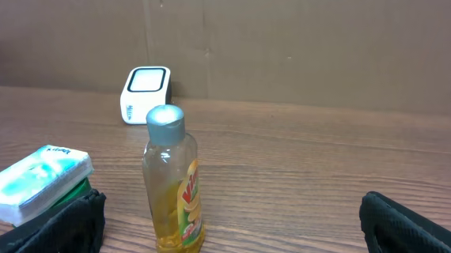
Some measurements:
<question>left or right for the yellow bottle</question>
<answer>left</answer>
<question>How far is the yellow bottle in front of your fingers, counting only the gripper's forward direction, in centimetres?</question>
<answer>10.5</answer>
